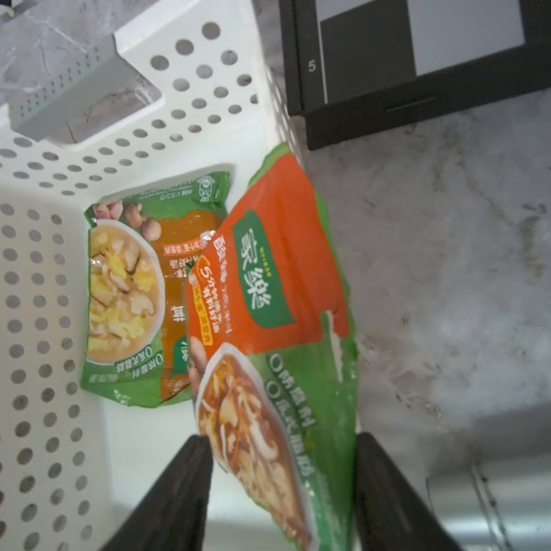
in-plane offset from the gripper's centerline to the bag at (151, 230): left: 9.2 cm, up: 1.7 cm
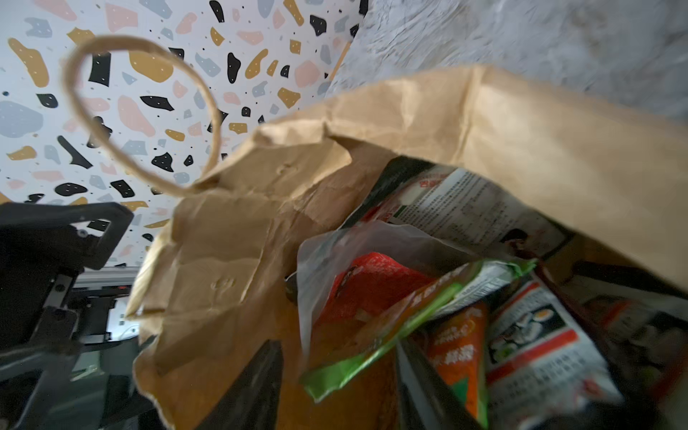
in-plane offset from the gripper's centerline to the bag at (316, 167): left: 1.0 cm, up: 5.8 cm
